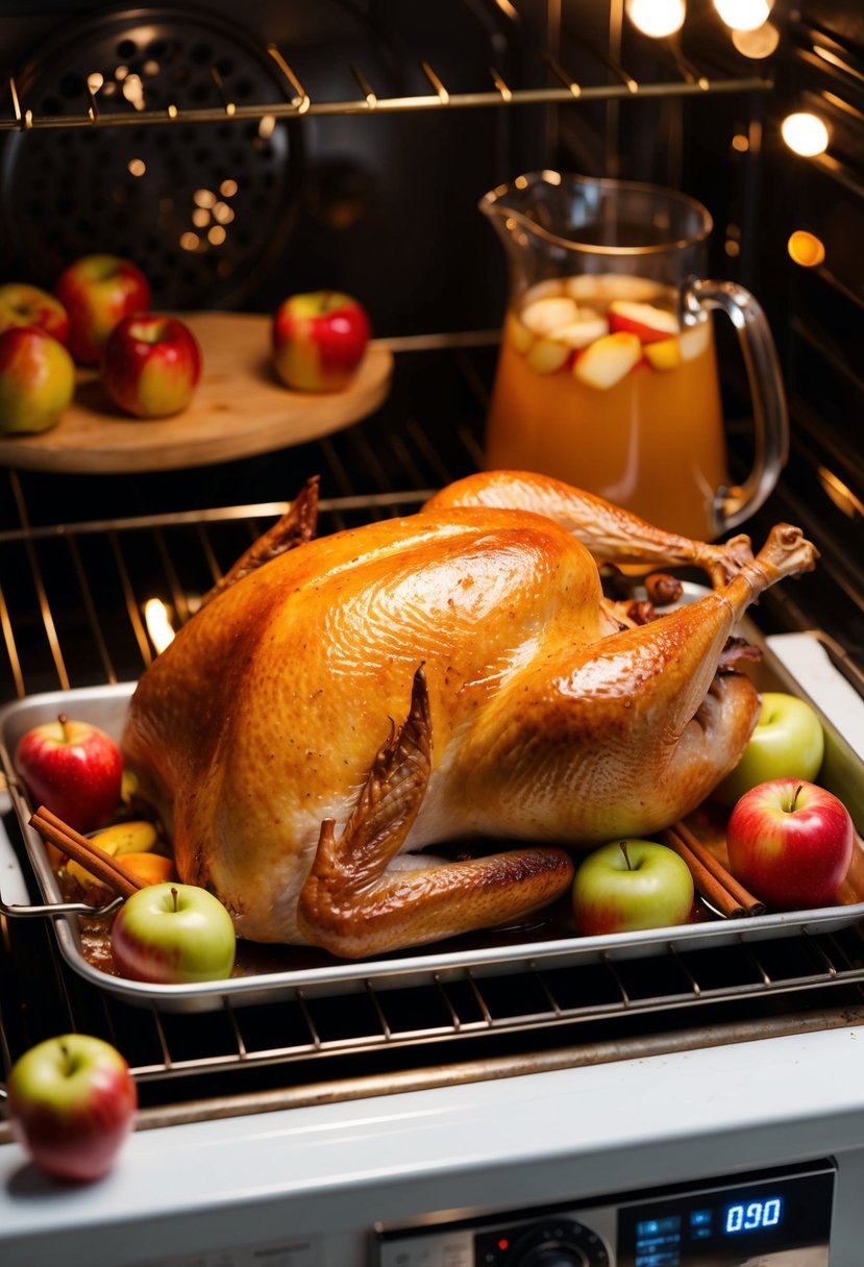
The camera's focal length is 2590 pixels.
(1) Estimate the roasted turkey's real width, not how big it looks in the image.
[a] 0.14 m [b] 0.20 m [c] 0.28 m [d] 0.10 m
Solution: c
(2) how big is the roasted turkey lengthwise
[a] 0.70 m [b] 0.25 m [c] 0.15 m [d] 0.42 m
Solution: d
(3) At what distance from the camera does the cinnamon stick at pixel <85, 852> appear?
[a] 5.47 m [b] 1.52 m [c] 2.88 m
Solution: b
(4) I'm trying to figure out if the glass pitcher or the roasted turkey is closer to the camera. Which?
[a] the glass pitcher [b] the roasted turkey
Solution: b
